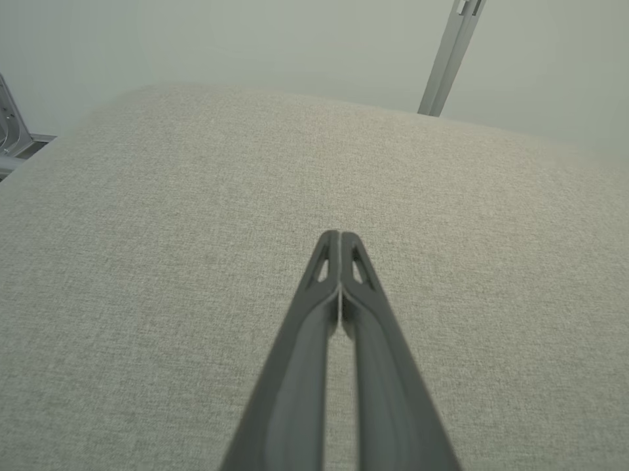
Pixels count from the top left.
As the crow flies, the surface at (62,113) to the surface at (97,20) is 25.1 centimeters.
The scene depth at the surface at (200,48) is 62.9 centimeters.
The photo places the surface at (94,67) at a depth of 65.4 centimeters.
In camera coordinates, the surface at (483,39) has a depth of 61.3 centimeters.
